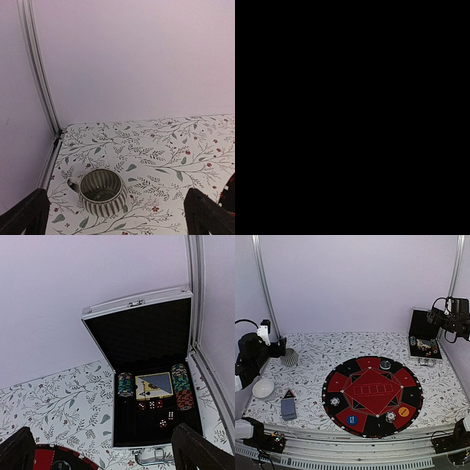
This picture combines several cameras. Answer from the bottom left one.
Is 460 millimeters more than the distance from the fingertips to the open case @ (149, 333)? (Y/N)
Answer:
Y
